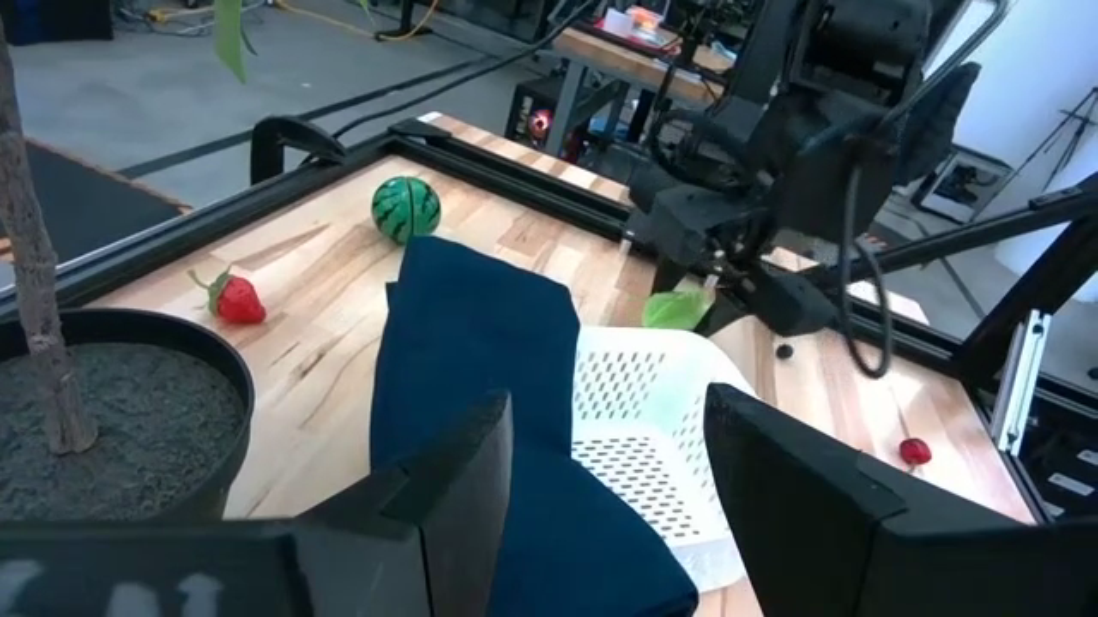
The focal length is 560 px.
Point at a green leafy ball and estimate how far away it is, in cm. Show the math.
Location: (405, 211)
Edges: (375, 219), (436, 196)
Size in pixels = √((436 - 375)² + (219 - 196)²) = 65 px
Real size ≈ 6.0 cm
Distance = focal length · real size / size in pixels = 560 · 6.0 / 65 = 51.7 cm
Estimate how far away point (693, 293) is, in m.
0.47
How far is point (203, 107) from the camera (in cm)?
261.1
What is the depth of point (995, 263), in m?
3.91
